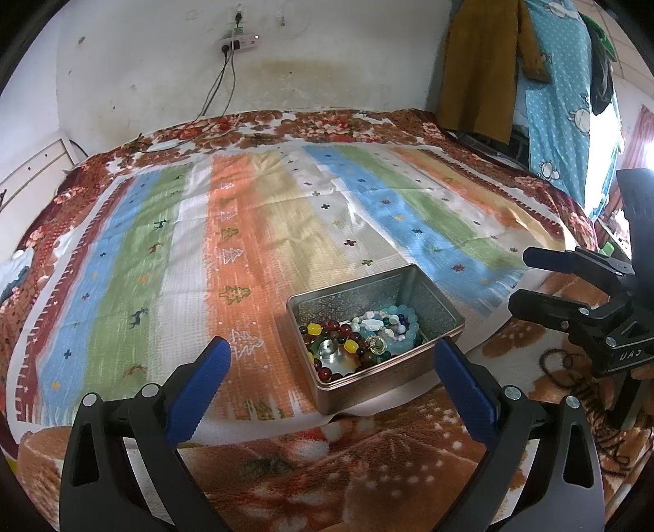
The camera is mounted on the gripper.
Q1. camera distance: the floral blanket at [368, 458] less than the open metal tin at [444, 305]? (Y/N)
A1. Y

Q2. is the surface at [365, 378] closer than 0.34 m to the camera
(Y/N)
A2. Y

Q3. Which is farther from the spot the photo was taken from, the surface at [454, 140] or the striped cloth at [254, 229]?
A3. the surface at [454, 140]

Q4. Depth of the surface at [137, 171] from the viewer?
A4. 0.647 m

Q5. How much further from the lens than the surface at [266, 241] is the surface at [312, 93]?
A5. 0.623 m

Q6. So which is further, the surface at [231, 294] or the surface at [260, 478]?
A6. the surface at [231, 294]

